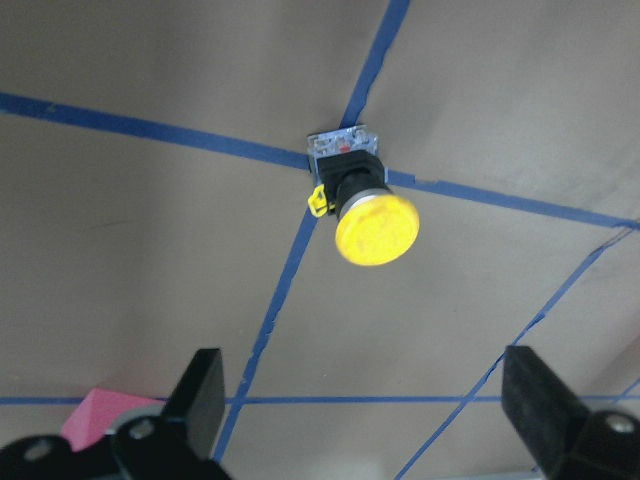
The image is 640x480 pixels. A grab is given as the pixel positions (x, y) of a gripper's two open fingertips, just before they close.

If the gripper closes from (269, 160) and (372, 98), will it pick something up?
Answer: No

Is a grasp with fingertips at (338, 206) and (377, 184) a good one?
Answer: No

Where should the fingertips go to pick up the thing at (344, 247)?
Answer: [[307, 224], [409, 165]]

